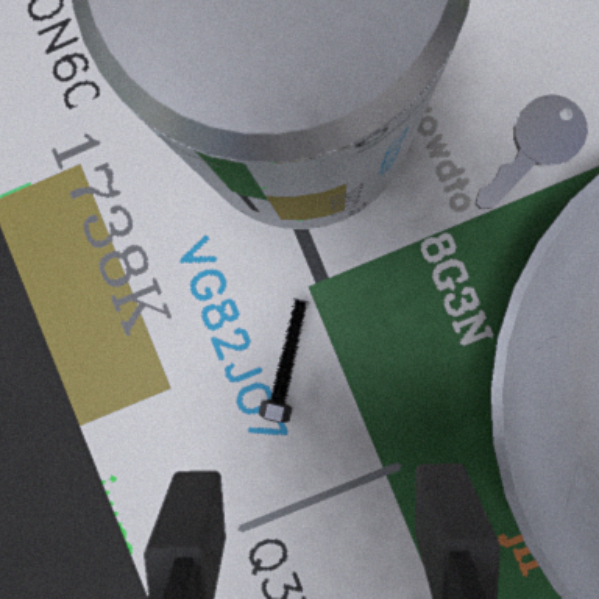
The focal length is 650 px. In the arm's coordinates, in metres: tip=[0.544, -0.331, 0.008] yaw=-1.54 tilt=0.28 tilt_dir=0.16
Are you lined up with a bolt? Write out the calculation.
Bolt: pixel (284, 368)
Going straight down, the gripper lands at: (326, 417)
Error right in the image ≈ -0.013 m
Error up in the image ≈ 0.017 m
Image right, in the arm's axes = (cos(yaw), sin(yaw)) = (cos(-1.54), sin(-1.54)) = (0.031, -1.000)
Image up, in the arm's axes = (-sin(yaw), cos(yaw)) = (1.000, 0.031)
Move = error right * image right + error up * image up = -0.013 * (0.031, -1.000) + 0.017 * (1.000, 0.031) = (0.017, 0.014) m
Target = tip + move = (0.544, -0.331) + (0.017, 0.014) = (0.561, -0.317) m
Length of the move = sqrt(0.017^2 + 0.014^2) = 0.022 m
Lined up (within 0.02 m)? 0.022 >= 0.02, so no
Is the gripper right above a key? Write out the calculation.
Key: pixel (538, 144)
Going straight down, the gripper lands at: (326, 417)
Error right in the image ≈ 0.073 m
Error up in the image ≈ 0.089 m
Image right, in the arm's axes = (cos(yaw), sin(yaw)) = (cos(-1.54), sin(-1.54)) = (0.031, -1.000)
Image up, in the arm's axes = (-sin(yaw), cos(yaw)) = (1.000, 0.031)
Move = error right * image right + error up * image up = 0.073 * (0.031, -1.000) + 0.089 * (1.000, 0.031) = (0.091, -0.070) m
Target = tip + move = (0.544, -0.331) + (0.091, -0.070) = (0.635, -0.401) m
Length of the move = sqrt(0.091^2 + (-0.070)^2) = 0.115 m
Lined up (within 0.02 m)? 0.115 >= 0.02, so no
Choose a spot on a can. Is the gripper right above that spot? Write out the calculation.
Can: pixel (278, 91)
Going straight down, the gripper lands at: (326, 417)
Error right in the image ≈ -0.005 m
Error up in the image ≈ 0.075 m
Image right, in the arm's axes = (cos(yaw), sin(yaw)) = (cos(-1.54), sin(-1.54)) = (0.031, -1.000)
Image up, in the arm's axes = (-sin(yaw), cos(yaw)) = (1.000, 0.031)
Move = error right * image right + error up * image up = -0.005 * (0.031, -1.000) + 0.075 * (1.000, 0.031) = (0.075, 0.007) m
Target = tip + move = (0.544, -0.331) + (0.075, 0.007) = (0.619, -0.324) m
Length of the move = sqrt(0.075^2 + 0.007^2) = 0.075 m
Lined up (within 0.02 m)? 0.075 >= 0.02, so no
